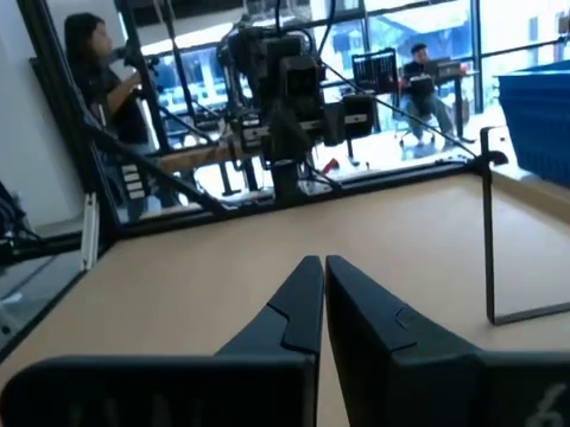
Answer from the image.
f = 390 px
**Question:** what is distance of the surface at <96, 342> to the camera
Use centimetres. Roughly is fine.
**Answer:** The photo places the surface at <96, 342> at a depth of 47 centimeters.

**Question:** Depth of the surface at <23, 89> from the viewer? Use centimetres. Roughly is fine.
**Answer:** Looking through the camera, the surface at <23, 89> is about 290 centimeters away.

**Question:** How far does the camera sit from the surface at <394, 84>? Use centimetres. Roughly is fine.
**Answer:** In this image, the depth of the surface at <394, 84> is roughly 344 centimeters.

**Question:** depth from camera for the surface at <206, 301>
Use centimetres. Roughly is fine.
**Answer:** The photo places the surface at <206, 301> at a depth of 50 centimeters.

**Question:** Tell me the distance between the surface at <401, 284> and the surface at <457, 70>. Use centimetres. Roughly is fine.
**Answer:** In the real scene, the surface at <401, 284> and the surface at <457, 70> are separated by 359 centimeters, point to point.

